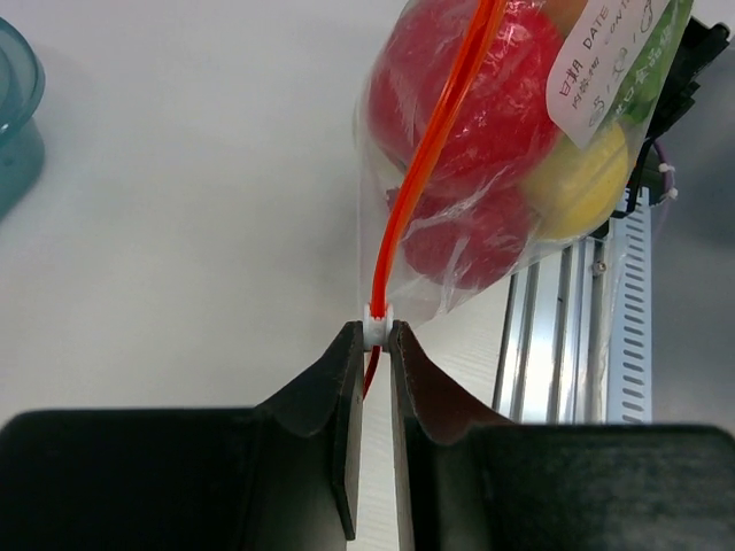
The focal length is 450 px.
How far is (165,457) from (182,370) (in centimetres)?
31.0

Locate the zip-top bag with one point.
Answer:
[436,288]

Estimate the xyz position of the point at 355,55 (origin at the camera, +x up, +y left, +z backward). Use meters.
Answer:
(0.228, 0.019, -0.462)

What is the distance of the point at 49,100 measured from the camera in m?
0.38

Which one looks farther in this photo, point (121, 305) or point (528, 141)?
point (121, 305)

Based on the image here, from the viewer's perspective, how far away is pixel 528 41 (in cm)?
15.6

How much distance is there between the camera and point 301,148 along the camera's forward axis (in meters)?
0.40

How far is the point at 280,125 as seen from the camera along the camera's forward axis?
0.41m

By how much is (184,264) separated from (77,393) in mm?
112

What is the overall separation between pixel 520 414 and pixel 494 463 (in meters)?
0.34

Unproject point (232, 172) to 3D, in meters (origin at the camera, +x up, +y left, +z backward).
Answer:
(0.089, 0.121, -0.383)

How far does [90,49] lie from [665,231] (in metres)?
0.57

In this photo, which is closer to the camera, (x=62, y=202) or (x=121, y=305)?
(x=121, y=305)

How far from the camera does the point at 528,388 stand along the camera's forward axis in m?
0.35

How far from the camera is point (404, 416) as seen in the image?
3.15 inches

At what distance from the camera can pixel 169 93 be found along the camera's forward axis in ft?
1.32

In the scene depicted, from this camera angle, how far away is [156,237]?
34.9 cm

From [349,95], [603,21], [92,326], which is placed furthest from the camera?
[349,95]
